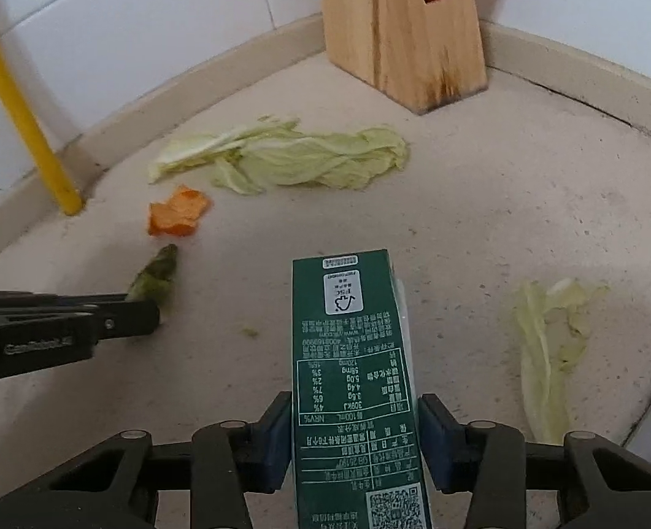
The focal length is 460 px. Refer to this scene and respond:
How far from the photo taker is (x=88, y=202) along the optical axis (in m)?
0.36

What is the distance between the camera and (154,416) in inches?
8.33

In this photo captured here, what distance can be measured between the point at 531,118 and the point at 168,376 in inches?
12.06

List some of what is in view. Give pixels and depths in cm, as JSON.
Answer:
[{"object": "carton", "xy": [353, 375], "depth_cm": 12.8}]

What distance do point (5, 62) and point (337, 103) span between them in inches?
11.47

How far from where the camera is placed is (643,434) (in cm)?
14.7

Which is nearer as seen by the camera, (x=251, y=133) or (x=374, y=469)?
(x=374, y=469)

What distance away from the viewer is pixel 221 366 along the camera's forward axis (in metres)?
0.22

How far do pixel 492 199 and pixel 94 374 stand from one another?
0.844ft

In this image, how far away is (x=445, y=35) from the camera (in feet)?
1.02

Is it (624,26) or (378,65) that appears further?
(378,65)

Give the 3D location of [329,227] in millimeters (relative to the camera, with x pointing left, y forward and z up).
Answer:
(-2, 273, 22)

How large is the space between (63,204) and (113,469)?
13.46 inches

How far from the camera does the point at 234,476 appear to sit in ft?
0.24

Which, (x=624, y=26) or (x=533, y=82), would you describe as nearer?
(x=624, y=26)

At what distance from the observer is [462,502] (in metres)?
0.15

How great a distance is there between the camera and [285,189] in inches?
12.08

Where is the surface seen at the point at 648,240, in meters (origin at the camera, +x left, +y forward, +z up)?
(-0.185, 0.218, 0.017)
